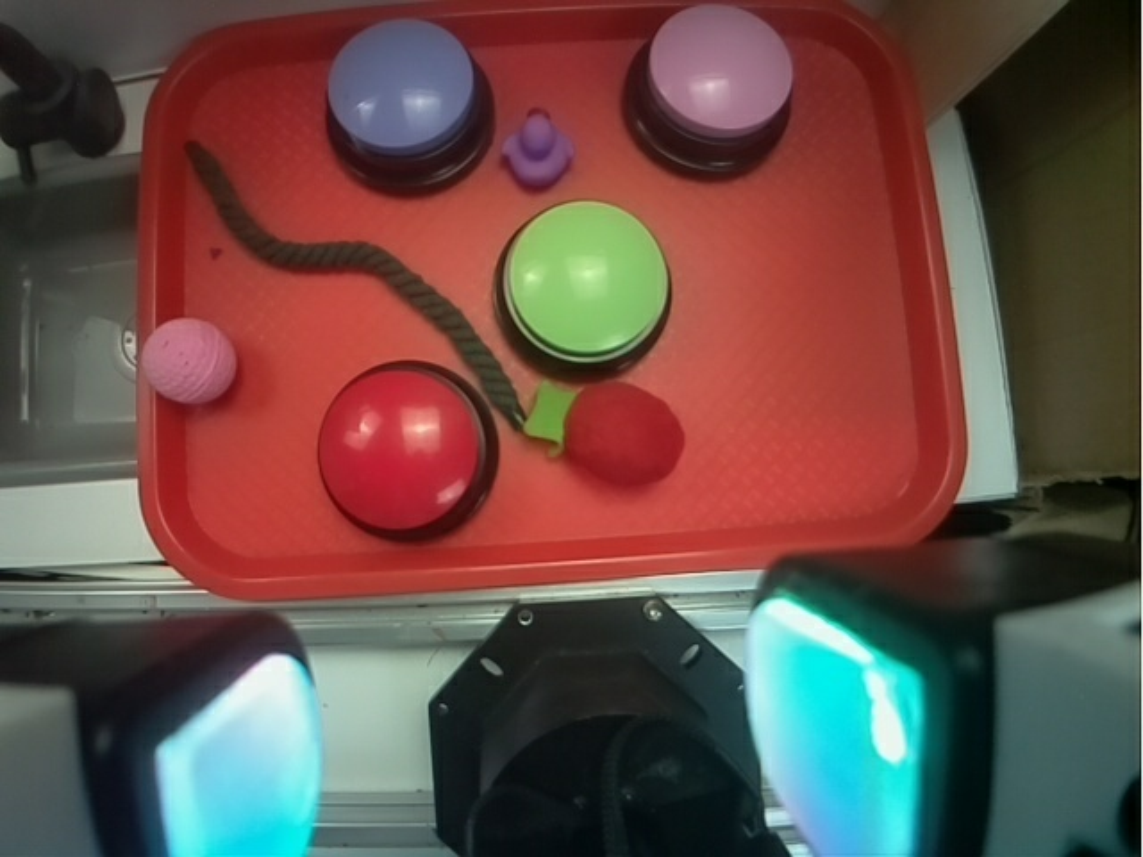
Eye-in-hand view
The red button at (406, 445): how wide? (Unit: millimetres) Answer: Around 79 millimetres.
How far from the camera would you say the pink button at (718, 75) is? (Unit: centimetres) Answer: Around 27.4 centimetres.
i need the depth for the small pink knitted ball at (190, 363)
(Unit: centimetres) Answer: Around 25.6 centimetres.
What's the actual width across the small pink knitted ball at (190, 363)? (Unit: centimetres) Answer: Around 4.2 centimetres.
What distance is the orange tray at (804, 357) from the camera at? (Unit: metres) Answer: Around 0.297 metres.
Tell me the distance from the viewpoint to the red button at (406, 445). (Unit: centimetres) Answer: Around 25.3 centimetres.
